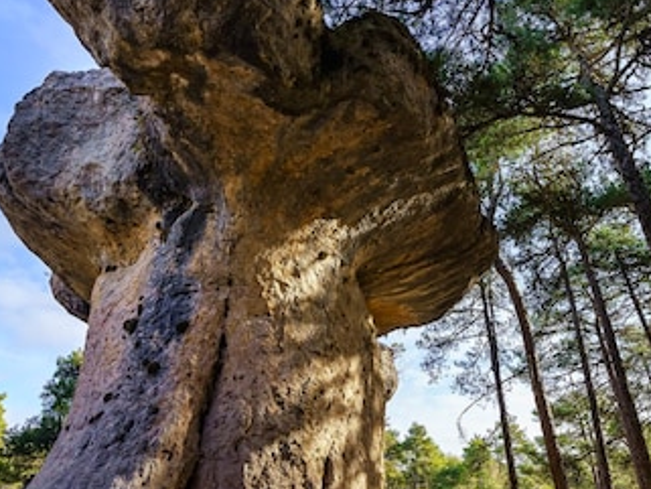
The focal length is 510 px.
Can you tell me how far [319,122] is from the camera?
6.32 metres

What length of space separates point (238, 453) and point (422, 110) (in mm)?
4678

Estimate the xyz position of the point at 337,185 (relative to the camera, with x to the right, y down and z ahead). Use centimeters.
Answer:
(23, -79, 700)

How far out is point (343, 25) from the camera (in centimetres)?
658

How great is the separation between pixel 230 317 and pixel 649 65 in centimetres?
865

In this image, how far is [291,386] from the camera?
6.36 meters

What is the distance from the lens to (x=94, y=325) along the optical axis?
734 centimetres

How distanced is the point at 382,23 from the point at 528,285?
8283 mm

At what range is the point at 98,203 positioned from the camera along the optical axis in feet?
24.8

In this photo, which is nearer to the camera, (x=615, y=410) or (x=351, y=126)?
(x=351, y=126)

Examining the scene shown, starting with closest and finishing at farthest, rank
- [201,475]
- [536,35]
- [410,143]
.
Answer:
[201,475] → [410,143] → [536,35]

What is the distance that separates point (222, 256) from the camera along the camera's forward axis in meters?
6.58

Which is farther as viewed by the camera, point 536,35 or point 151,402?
point 536,35

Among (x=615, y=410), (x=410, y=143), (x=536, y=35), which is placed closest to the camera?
(x=410, y=143)

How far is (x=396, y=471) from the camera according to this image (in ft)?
109

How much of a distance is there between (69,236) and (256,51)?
4.55 meters

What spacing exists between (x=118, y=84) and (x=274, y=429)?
5.64 metres

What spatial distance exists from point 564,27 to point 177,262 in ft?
25.8

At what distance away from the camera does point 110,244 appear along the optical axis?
309 inches

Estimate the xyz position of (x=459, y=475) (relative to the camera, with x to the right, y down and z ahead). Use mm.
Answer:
(9150, 15514, 32971)

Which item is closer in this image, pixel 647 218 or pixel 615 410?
pixel 647 218

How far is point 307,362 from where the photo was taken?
6648mm

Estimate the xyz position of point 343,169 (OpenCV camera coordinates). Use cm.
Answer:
(31, -99, 687)
